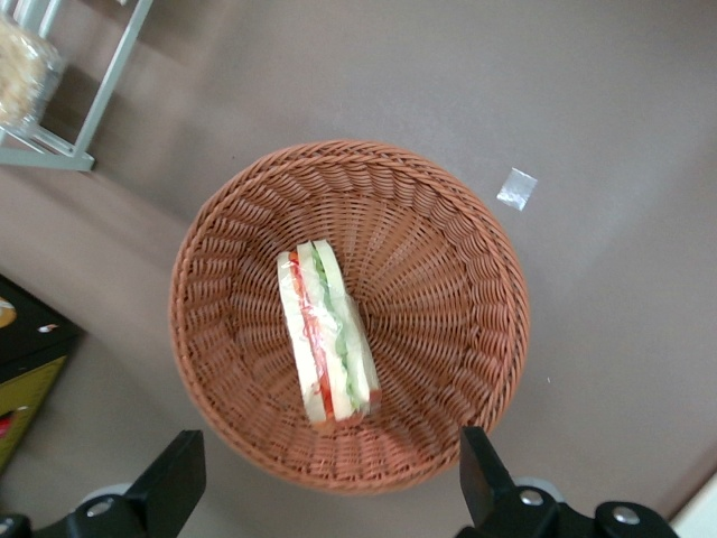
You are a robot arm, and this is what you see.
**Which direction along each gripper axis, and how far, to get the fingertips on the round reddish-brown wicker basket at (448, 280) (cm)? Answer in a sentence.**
Relative to the gripper's fingertips, the round reddish-brown wicker basket is positioned 9 centimeters to the right, 1 centimeter up and 22 centimeters forward.

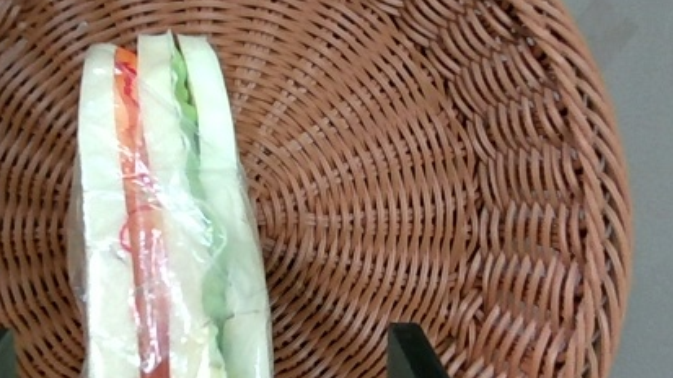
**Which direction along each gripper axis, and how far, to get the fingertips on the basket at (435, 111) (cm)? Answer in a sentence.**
Relative to the gripper's fingertips, the basket at (435, 111) is positioned 9 centimeters to the right, 3 centimeters up and 10 centimeters forward.

